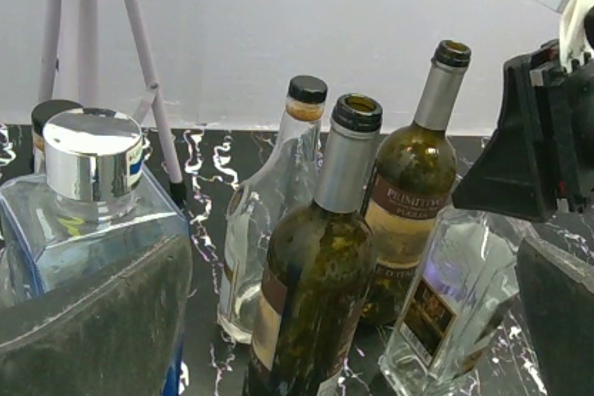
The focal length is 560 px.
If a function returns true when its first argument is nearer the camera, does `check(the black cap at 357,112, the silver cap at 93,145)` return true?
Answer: no
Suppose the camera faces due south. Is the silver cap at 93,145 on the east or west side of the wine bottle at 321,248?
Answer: east
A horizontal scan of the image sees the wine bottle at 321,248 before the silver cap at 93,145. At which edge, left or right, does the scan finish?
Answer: left
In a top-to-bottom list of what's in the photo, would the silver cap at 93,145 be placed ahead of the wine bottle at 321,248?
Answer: yes
